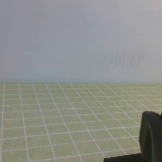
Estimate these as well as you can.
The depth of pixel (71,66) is 0.825 m.
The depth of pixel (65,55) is 0.801 m.
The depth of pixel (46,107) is 0.612 m.
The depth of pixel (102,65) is 0.867 m.
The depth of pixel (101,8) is 0.770 m.
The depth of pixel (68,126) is 0.516 m.
